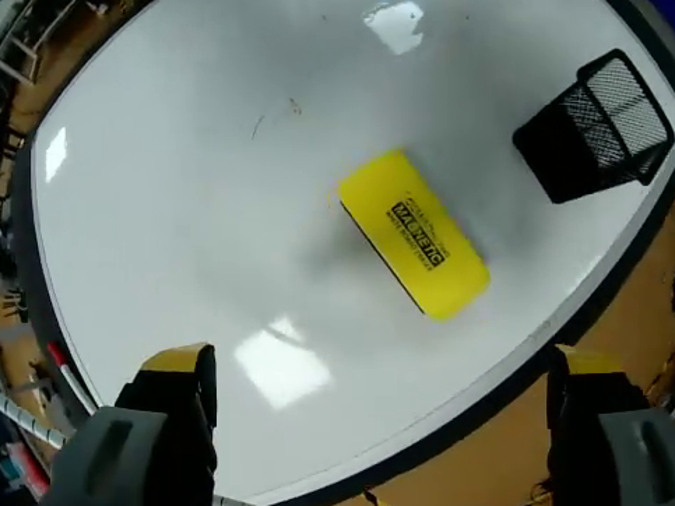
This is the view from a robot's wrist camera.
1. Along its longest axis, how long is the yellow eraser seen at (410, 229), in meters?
approximately 0.109 m
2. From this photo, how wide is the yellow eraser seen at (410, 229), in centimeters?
approximately 4.9 cm
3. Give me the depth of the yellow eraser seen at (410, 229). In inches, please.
approximately 7.1 in
